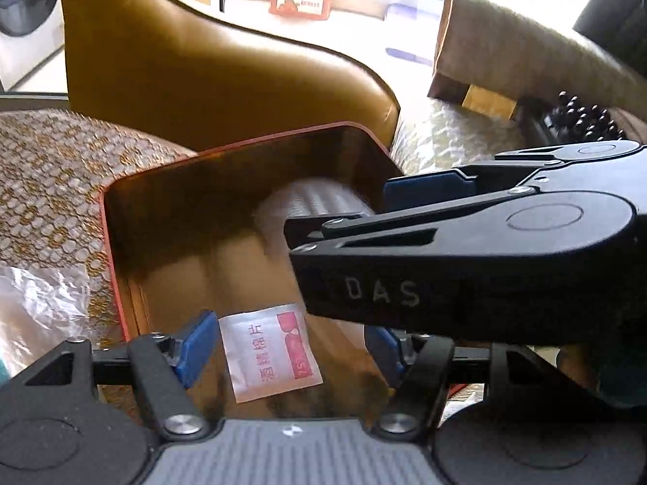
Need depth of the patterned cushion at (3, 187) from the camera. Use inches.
roughly 10.4 in

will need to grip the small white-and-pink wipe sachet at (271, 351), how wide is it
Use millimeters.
roughly 45 mm

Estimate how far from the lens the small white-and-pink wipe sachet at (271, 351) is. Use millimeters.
roughly 184 mm

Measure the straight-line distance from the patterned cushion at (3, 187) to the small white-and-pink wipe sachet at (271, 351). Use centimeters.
roughly 29.3 cm

